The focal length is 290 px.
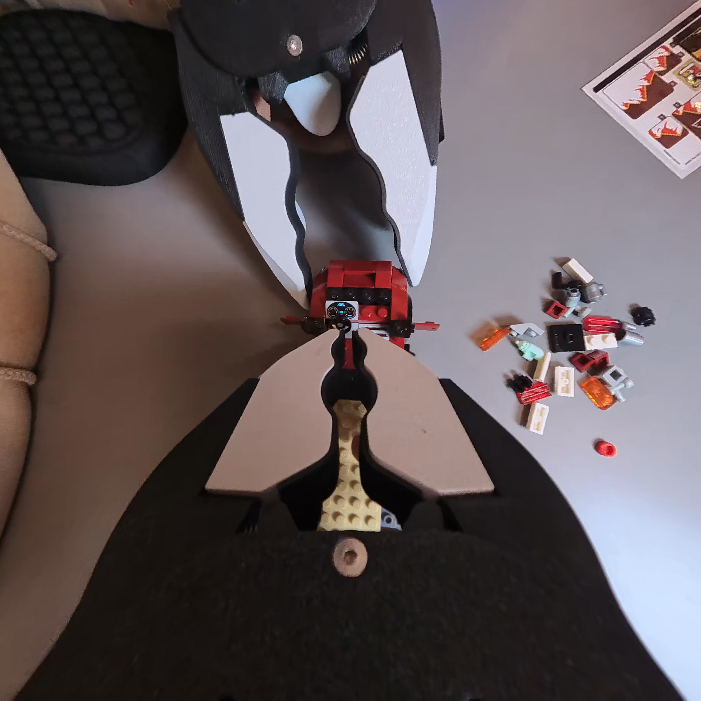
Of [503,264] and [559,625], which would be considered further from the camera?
[503,264]

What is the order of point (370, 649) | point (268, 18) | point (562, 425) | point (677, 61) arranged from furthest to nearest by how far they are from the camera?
point (677, 61), point (562, 425), point (268, 18), point (370, 649)

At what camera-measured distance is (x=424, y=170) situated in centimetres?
12.7

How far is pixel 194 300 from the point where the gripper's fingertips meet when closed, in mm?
119

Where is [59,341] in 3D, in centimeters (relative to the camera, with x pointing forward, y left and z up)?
(20.2, 20.0, 0.6)

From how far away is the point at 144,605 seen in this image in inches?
1.73

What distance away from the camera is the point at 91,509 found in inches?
7.22

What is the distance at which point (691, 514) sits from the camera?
153 mm

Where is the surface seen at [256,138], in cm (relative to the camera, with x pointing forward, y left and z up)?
(12.6, 4.0, 9.1)

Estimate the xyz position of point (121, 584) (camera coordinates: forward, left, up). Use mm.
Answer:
(49, 38, -39)

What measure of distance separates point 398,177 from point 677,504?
0.219 metres

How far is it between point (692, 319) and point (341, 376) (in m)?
0.200

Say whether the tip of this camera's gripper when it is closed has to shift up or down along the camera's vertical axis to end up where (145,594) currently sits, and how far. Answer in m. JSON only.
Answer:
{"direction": "down", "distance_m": 0.046}

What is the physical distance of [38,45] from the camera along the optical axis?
213 mm

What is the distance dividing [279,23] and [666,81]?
243 mm

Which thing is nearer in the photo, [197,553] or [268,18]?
[197,553]

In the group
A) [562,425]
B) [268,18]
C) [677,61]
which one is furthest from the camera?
[677,61]

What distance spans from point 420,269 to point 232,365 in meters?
0.129

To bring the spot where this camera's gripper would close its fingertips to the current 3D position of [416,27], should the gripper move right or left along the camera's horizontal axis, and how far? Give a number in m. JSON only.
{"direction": "right", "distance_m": 0.024}

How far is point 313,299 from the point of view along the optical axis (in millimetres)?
152

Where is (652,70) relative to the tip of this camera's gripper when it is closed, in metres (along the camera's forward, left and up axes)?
(0.043, -0.192, 0.170)

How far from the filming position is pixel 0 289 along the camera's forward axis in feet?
0.570

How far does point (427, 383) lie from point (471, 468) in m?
0.031

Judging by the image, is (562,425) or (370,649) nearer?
(370,649)

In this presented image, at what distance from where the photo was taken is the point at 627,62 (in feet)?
0.620

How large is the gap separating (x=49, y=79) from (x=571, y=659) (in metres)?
0.377

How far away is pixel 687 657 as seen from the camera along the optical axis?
0.145 m
